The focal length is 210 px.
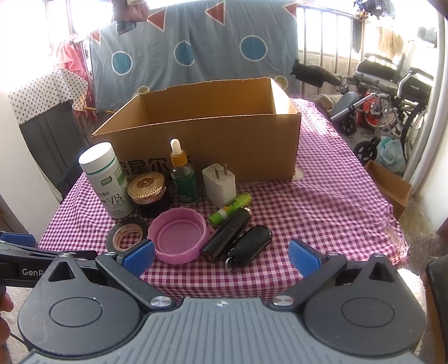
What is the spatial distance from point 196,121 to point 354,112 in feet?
3.077

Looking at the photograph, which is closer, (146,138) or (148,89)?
(146,138)

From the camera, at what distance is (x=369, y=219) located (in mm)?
223

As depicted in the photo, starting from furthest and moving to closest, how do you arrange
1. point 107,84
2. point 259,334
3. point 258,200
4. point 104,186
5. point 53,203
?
point 107,84 > point 53,203 > point 258,200 > point 104,186 > point 259,334

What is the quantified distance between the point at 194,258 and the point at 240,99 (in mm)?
329

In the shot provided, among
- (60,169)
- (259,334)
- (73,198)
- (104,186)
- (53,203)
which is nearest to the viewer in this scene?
(259,334)

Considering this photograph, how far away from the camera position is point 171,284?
0.198 metres

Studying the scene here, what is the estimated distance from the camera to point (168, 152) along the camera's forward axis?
272mm

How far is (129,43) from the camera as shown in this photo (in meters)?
1.169

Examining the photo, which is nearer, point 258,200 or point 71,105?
point 258,200

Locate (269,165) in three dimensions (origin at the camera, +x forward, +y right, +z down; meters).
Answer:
(0.279, 0.064, -0.036)

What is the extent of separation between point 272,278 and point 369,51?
75.97 inches

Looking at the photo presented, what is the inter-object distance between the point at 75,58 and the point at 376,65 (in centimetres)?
227.3

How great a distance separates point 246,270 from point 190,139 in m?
0.168

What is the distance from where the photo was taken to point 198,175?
0.970 feet

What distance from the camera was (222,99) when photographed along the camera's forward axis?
40.5cm

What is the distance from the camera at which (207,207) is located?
0.275 metres

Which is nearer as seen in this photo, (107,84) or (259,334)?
(259,334)

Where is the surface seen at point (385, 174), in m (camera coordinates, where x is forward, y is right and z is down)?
(0.806, 0.810, -0.083)

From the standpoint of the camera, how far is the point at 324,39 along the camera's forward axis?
3.724ft

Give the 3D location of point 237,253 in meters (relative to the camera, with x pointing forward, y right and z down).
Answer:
(0.207, 0.016, 0.064)

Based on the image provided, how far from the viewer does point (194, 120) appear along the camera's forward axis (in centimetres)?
23.7

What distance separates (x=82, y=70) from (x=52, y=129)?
824mm
